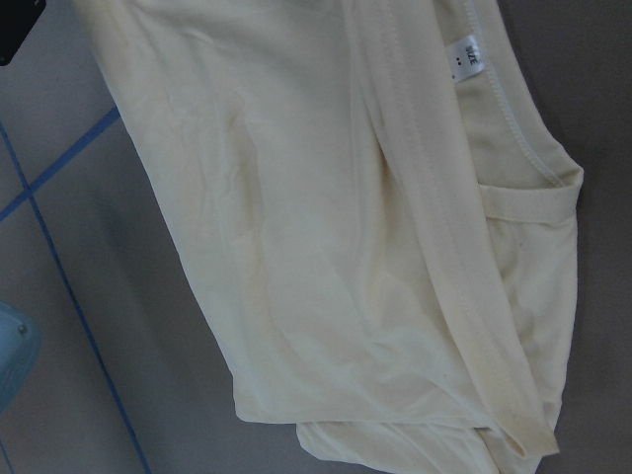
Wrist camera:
Comparing the spot at pixel (x=431, y=196) and the spot at pixel (x=118, y=252), the smaller distance from the camera belongs to the spot at pixel (x=431, y=196).
In this photo, of the spot at pixel (x=556, y=90) and the spot at pixel (x=169, y=16), the more distant one is the spot at pixel (x=169, y=16).
The distance from the camera to the spot at pixel (x=118, y=202) is 43.0 cm.
As far as I can tell, the spot at pixel (x=444, y=357) is 26.7 cm from the camera.
